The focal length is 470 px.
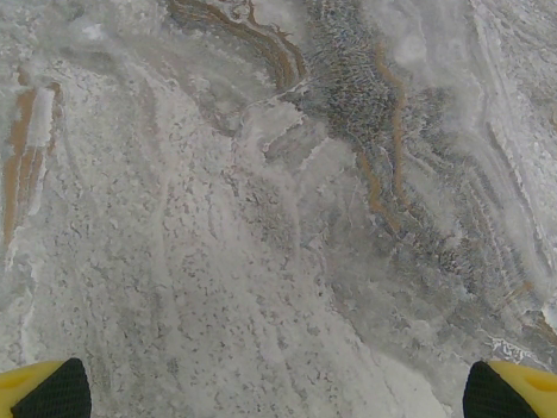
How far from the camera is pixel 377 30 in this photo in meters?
0.178

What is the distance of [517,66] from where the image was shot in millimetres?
187

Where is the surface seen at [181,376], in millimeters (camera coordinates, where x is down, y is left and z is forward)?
(48, 28, 134)

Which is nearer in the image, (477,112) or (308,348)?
(308,348)

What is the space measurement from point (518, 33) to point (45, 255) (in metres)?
0.195

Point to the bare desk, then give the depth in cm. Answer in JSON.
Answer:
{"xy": [241, 223], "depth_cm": 14.9}

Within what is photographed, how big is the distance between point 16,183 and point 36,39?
0.161 feet

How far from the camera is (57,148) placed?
0.468ft

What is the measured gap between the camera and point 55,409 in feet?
0.261

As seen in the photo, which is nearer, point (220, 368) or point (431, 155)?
point (220, 368)

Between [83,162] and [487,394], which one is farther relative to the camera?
[83,162]

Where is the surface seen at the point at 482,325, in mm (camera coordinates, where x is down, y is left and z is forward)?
(39, -68, 157)

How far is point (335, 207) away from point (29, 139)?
0.325 ft

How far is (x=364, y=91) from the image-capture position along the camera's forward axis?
0.170m

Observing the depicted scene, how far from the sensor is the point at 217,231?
0.480ft

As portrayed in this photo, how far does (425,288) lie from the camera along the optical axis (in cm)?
15.6

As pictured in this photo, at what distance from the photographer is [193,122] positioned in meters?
0.154

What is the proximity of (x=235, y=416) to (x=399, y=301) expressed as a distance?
0.063 m
